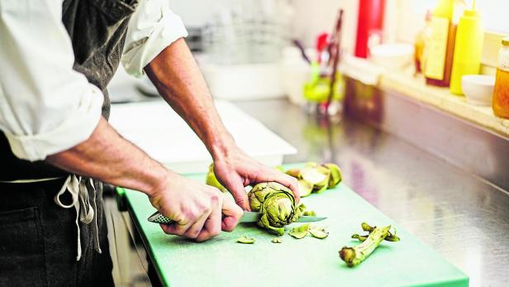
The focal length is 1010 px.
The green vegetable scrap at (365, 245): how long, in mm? about 96 mm
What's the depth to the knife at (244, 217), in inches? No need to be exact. about 70 in
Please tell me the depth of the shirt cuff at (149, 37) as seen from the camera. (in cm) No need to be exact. about 190 cm
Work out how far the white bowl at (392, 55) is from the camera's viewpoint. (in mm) about 2483 mm
